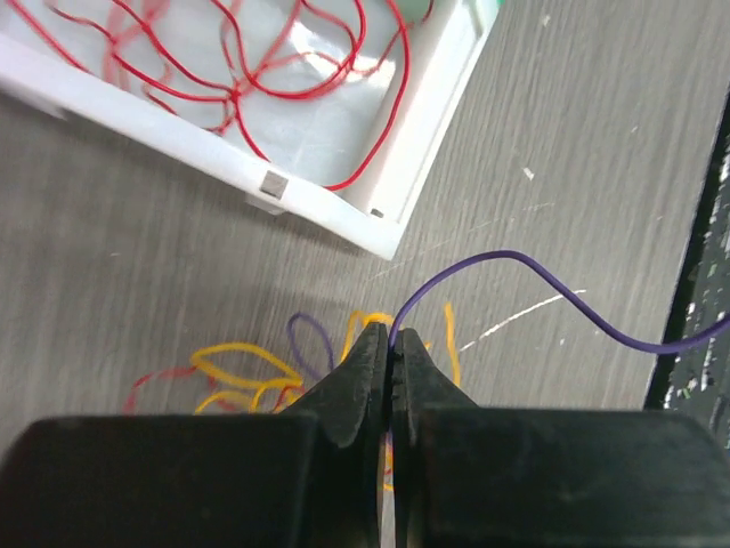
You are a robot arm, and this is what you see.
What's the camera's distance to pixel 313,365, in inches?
9.3 in.
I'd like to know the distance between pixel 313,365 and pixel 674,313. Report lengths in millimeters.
217 mm.
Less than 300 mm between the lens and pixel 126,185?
Yep.
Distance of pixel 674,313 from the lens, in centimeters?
28.4 cm.
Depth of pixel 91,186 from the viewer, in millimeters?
208 mm.
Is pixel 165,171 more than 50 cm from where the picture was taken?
Nope.
